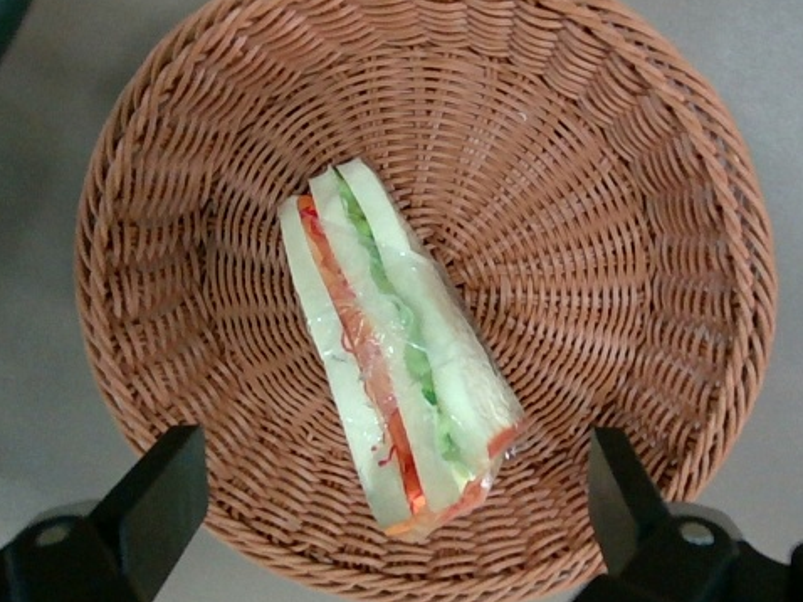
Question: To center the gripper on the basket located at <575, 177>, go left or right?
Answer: right

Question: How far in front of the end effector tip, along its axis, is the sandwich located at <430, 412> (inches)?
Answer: about 2.0 inches

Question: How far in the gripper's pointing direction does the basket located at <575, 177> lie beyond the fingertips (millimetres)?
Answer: about 140 millimetres

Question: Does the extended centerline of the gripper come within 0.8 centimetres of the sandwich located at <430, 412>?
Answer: nope

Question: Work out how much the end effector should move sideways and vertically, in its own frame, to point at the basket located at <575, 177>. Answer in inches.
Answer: right 2.7 inches, then up 2.1 inches

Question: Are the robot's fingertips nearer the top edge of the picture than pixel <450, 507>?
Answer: yep

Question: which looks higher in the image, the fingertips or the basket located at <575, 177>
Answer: the basket located at <575, 177>

